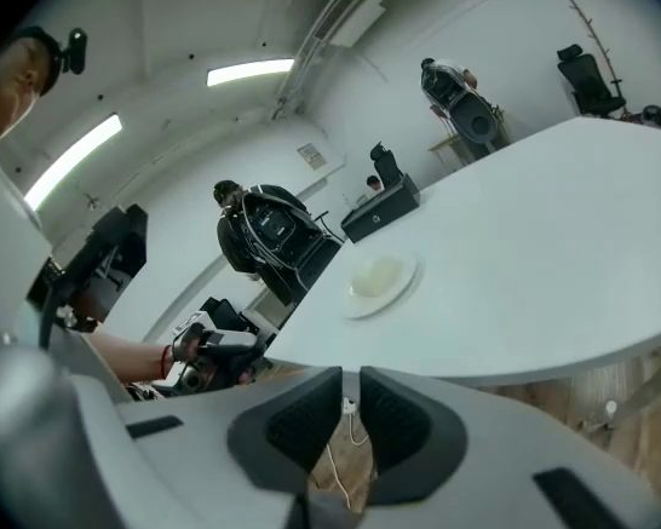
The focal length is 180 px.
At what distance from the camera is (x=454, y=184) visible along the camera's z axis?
0.38m

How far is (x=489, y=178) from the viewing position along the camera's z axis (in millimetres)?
276

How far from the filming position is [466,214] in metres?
0.25

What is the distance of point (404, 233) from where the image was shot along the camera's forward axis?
0.37 meters

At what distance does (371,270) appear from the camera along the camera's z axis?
263 millimetres

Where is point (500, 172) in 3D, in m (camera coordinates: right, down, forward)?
(0.333, -0.193, 0.259)

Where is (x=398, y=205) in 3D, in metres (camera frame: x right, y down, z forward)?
(0.179, -0.159, 0.454)

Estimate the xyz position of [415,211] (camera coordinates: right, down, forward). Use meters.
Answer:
(0.215, -0.139, 0.429)

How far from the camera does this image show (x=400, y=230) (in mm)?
405

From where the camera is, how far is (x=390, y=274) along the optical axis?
0.845ft

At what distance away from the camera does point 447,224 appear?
0.27 meters

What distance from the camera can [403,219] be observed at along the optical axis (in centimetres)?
44.0
